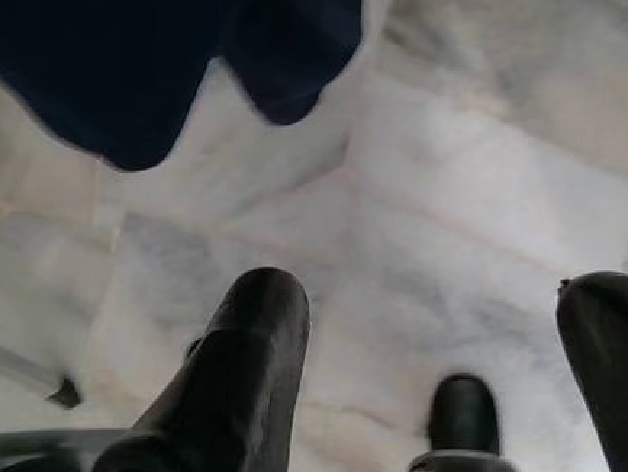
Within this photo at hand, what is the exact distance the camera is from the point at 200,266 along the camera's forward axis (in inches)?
26.92

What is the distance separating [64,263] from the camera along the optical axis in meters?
0.73

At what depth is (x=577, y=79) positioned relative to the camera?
60.0cm

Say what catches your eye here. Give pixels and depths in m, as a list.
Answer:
- marble floor (501, 193): 0.609 m

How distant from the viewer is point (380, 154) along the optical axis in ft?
2.11

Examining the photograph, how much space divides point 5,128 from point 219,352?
0.83 meters

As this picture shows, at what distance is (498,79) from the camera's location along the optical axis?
61.9 cm

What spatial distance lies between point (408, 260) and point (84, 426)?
43.1 cm

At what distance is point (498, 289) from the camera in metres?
0.60

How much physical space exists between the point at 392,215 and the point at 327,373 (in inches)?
7.31

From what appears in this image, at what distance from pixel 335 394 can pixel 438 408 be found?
0.11 metres

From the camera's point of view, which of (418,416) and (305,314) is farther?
(418,416)

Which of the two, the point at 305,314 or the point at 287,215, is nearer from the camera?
the point at 305,314

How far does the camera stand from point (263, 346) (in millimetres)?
74

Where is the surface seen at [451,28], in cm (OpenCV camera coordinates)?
(15.0, -22.5, 63.5)

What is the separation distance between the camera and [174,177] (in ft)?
2.30

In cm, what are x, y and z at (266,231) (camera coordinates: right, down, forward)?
(-5.3, -0.4, 66.7)
